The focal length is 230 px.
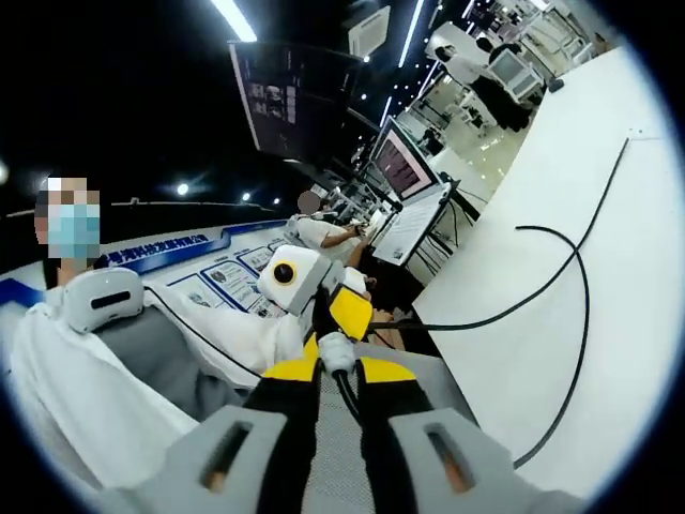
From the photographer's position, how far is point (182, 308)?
0.318m

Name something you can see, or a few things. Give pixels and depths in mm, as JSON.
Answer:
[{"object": "gland", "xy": [334, 349], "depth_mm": 118}]

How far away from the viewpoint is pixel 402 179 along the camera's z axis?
0.718m

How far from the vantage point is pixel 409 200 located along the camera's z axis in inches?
31.17

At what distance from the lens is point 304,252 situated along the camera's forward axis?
0.783 feet

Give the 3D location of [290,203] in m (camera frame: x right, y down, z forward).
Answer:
(-1.196, -1.225, 4.932)

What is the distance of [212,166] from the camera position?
2.594 meters

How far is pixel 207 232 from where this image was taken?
273.2cm

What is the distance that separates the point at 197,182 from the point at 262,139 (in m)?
2.470

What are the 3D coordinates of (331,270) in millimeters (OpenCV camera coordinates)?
(-13, 13, 237)

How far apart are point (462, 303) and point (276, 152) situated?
93.0 centimetres

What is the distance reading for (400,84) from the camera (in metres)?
4.169

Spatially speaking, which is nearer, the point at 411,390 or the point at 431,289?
the point at 411,390

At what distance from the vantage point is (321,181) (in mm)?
1420

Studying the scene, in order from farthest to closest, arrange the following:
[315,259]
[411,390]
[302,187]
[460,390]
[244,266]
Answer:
[302,187] → [244,266] → [460,390] → [315,259] → [411,390]

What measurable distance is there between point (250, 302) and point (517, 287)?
2270mm

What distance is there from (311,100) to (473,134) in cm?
461.9

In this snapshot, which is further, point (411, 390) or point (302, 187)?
point (302, 187)
